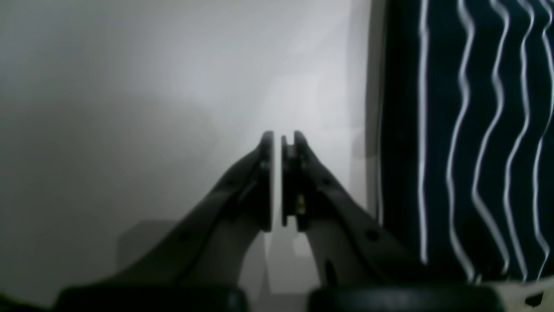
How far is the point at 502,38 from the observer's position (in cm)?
15.8

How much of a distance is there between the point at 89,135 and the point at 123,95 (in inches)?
1.28

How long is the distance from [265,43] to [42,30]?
13.8 cm

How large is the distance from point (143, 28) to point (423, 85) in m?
0.18

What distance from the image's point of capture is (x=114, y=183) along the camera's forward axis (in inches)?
5.86

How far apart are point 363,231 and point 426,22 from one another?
0.16 m

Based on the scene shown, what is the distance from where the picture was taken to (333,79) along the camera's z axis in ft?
0.51

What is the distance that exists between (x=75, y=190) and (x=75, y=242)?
0.03m

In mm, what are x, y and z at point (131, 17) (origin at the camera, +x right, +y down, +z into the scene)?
(-95, -89, 147)

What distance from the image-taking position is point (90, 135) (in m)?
0.15

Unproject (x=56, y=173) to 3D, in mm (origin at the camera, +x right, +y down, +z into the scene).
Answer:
(-142, 9, 146)

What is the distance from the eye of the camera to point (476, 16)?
15.8cm

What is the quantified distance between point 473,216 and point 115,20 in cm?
27.1

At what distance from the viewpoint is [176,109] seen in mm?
150

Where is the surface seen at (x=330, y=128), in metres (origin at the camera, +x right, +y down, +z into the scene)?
(0.032, -0.020, 0.156)

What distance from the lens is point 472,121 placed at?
160 millimetres

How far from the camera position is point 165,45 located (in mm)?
150

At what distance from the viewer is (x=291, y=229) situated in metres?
0.15
